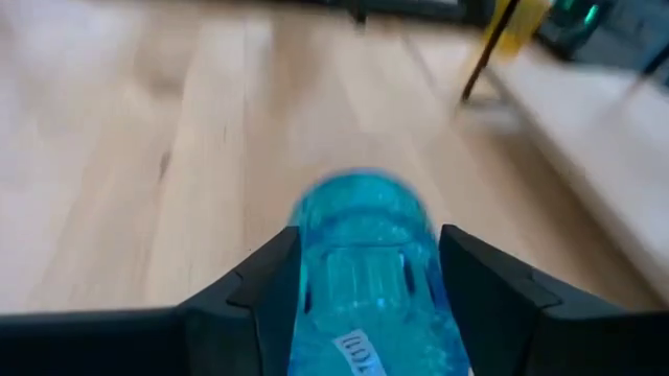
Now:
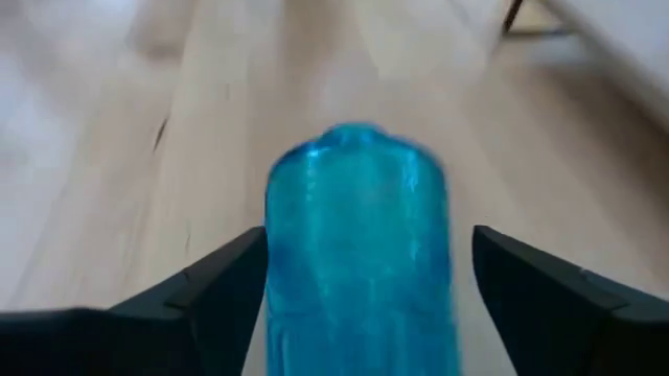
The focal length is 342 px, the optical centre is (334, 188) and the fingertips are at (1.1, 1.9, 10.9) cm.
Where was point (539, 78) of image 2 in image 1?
[487, 140]
